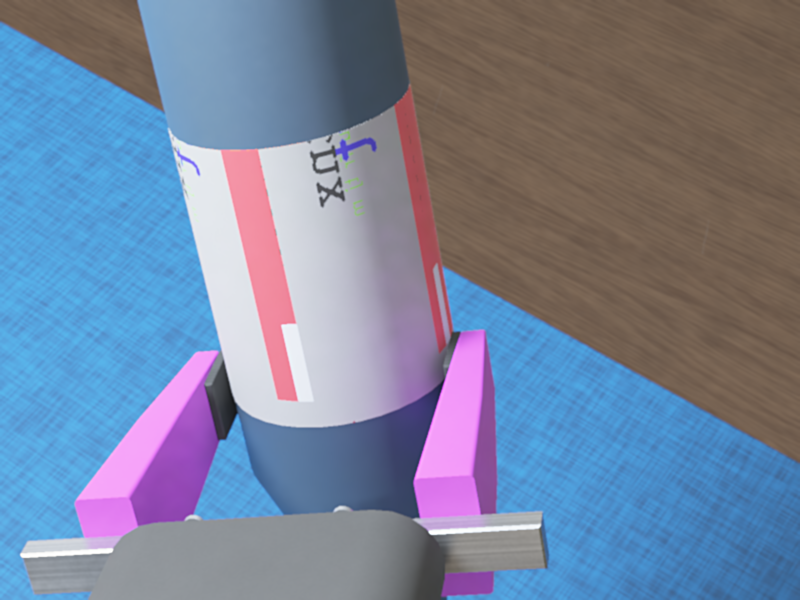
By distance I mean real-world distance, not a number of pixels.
A straight line from the spot at (209, 511) to the spot at (767, 78) would be 135.0 centimeters long.
The range from the camera to the spot at (146, 429) is 43.0 centimeters.
Between the spot at (432, 326) and the spot at (411, 20), the one that lies farther from the camera is the spot at (411, 20).
The depth at the spot at (515, 228) is 176.6 centimeters.
The depth of the spot at (767, 78) is 189.1 centimeters.
From the lens, the spot at (209, 511) is about 66.2 centimeters away.
The spot at (521, 531) sits 37.9 centimeters from the camera.
